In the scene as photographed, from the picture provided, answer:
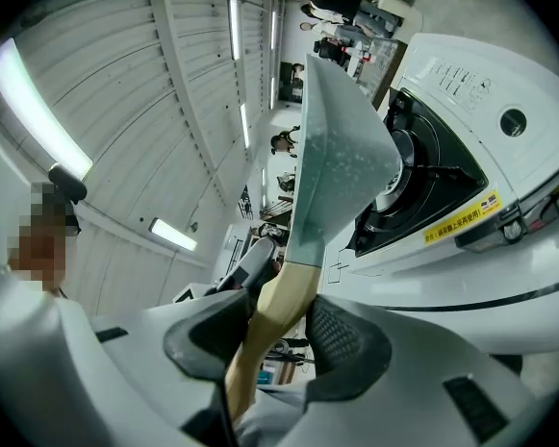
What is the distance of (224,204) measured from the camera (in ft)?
14.072

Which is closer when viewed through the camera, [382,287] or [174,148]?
[382,287]

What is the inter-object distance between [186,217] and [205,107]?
2230 millimetres

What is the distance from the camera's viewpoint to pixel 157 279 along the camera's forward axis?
2.000 m

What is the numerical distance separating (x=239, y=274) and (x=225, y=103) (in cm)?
398.8

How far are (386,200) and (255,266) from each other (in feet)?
0.702

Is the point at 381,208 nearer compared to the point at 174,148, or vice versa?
the point at 381,208

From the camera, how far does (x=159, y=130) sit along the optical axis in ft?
4.805

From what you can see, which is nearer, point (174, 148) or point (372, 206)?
point (372, 206)

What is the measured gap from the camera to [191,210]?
9.224ft

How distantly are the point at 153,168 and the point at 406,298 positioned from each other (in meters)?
2.632

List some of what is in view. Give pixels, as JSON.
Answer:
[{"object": "stove", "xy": [434, 174]}, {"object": "pan", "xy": [332, 166]}, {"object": "handle", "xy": [269, 320]}]

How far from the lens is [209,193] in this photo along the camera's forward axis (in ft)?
10.851

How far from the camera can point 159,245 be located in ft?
5.906

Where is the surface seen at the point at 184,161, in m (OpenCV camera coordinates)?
(-1.690, -1.113, 2.194)

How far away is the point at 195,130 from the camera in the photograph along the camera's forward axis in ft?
6.717

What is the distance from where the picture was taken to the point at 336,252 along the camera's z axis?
54.6cm

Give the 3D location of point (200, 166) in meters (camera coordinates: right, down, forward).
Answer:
(-1.646, -1.188, 2.707)
